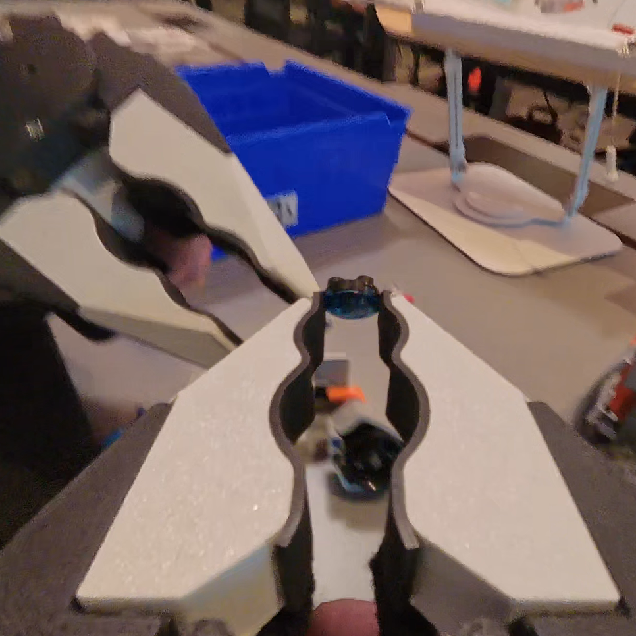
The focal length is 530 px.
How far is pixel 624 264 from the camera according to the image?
48.3 cm

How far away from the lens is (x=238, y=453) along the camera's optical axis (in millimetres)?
82

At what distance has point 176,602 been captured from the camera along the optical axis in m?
0.062

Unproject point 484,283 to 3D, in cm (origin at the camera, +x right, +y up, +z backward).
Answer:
(14.3, 2.7, -44.8)

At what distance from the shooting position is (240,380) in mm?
99

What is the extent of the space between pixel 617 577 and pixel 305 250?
0.430m

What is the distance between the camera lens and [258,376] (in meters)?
0.100

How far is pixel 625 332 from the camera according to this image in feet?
1.304

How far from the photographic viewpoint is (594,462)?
7.8cm

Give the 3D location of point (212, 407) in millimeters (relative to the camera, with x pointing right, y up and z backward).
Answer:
(-18, -16, -93)

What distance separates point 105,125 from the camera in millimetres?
190

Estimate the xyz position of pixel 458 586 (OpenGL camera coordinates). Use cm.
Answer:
(1.8, -3.4, -6.4)

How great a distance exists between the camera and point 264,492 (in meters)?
0.076
